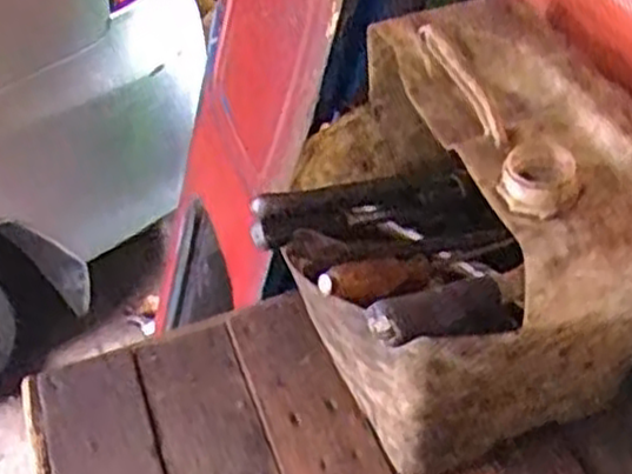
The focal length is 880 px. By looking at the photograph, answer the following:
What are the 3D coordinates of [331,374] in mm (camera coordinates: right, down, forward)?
(15, 137, 873)

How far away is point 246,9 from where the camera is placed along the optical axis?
1054 mm

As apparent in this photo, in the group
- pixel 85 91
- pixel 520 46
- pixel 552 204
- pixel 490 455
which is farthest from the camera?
pixel 85 91

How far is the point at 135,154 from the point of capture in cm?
152.0

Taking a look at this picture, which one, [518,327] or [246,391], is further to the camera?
[246,391]

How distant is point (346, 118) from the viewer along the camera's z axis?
2.696 feet

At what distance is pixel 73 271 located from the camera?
160.1cm

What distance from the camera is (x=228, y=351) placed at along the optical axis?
88.7cm

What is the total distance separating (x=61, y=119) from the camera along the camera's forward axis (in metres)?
1.413

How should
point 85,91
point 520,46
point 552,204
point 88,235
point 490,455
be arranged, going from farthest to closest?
point 88,235, point 85,91, point 490,455, point 520,46, point 552,204

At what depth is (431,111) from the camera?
717mm

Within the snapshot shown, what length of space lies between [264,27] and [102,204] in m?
0.629

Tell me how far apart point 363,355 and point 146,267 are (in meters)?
1.070

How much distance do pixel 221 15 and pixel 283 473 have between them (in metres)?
0.588

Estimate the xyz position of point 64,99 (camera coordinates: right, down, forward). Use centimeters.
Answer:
(-39.6, -21.7, 139.3)

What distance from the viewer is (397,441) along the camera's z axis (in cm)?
75.0

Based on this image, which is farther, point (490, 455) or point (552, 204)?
point (490, 455)

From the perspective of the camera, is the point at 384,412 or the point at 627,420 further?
the point at 627,420

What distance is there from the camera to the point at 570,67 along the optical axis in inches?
27.91

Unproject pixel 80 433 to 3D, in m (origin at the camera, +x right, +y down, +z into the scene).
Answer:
(-0.219, 0.183, 0.825)

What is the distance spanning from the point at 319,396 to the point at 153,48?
2.517ft

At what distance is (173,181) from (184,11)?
32.1 cm

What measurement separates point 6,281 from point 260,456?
887 millimetres
